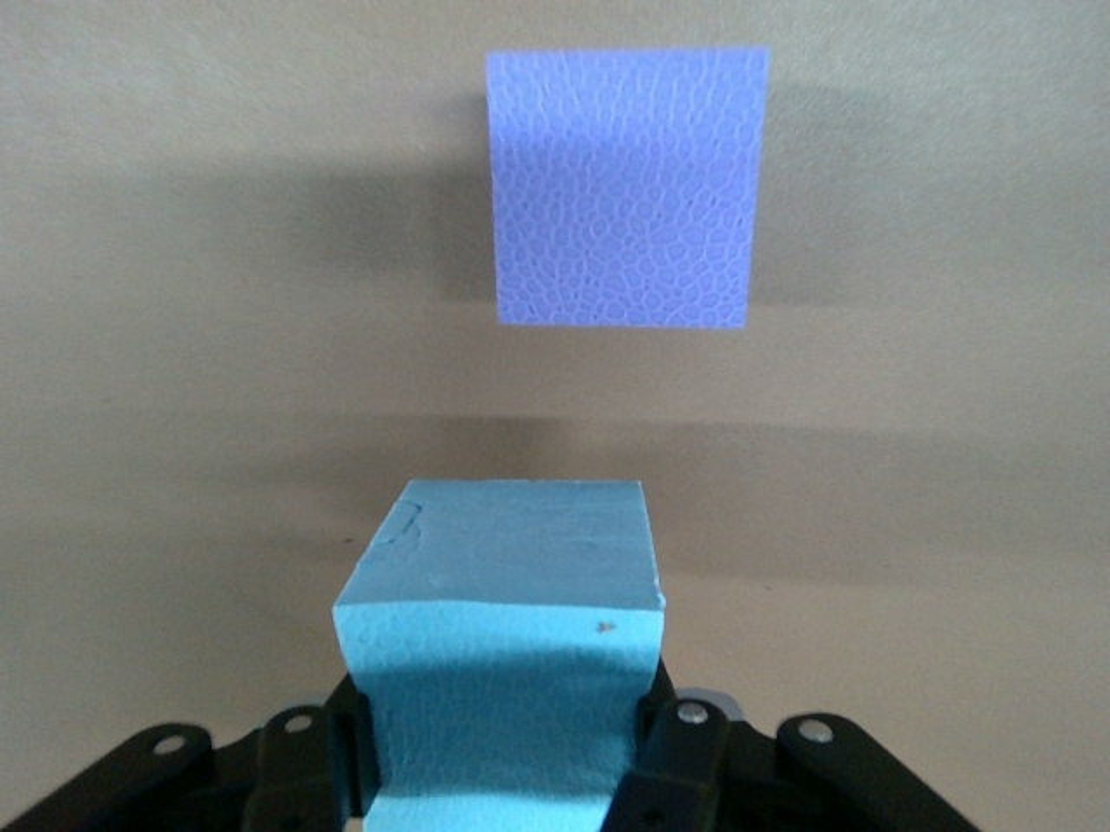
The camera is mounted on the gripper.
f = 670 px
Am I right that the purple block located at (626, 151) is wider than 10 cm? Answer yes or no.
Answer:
no
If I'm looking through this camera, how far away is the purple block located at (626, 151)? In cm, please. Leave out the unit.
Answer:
14.5
